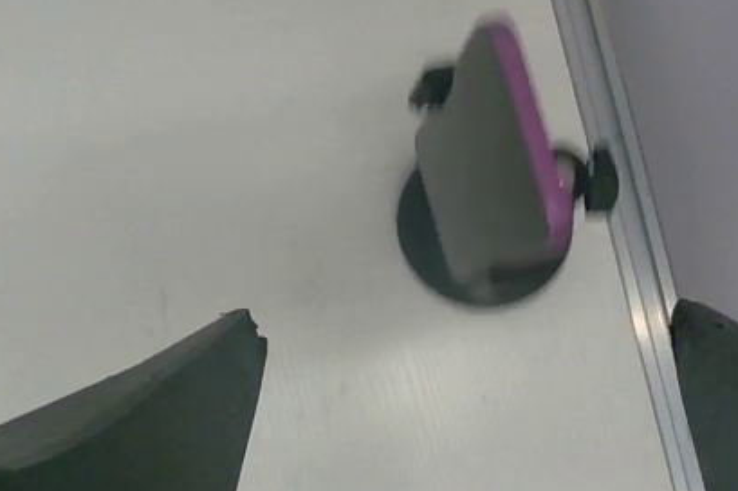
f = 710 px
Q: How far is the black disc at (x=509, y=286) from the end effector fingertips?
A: 11.8 in in a straight line.
